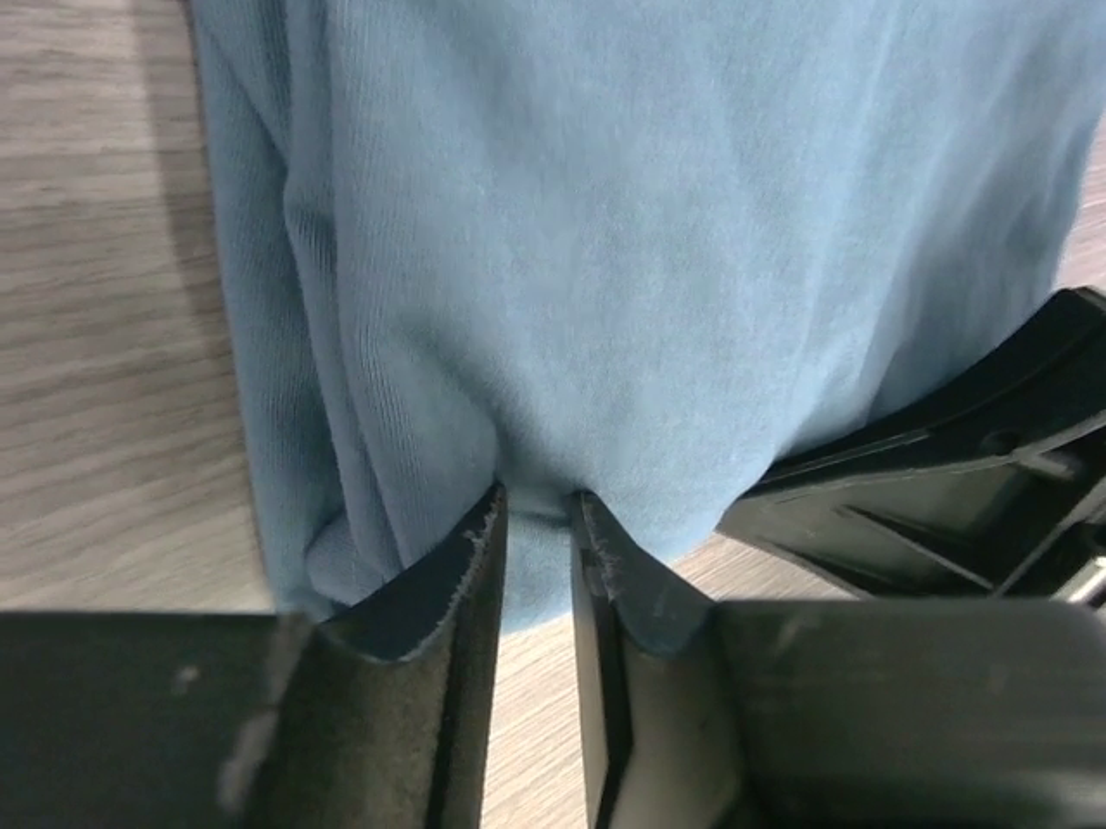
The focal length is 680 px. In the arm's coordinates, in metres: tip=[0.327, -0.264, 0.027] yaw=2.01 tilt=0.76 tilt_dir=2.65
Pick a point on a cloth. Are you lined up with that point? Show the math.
Cloth: at (619, 249)
Going straight down, the gripper lands at: (534, 497)
Error right in the image ≈ 0.022 m
Error up in the image ≈ 0.052 m
Image right, in the arm's axes = (cos(yaw), sin(yaw)) = (cos(2.01), sin(2.01)) = (-0.425, 0.905)
Image up, in the arm's axes = (-sin(yaw), cos(yaw)) = (-0.905, -0.425)
Move = error right × image right + error up × image up = 0.022 × (-0.425, 0.905) + 0.052 × (-0.905, -0.425) = (-0.056, -0.002) m
New position = tip + move = (0.327, -0.264) + (-0.056, -0.002) = (0.271, -0.266) m
Distance to move = √((-0.056)² + (-0.002)²) = 0.056 m
Lined up (within 0.02 m)? 0.056 ≥ 0.02, so no
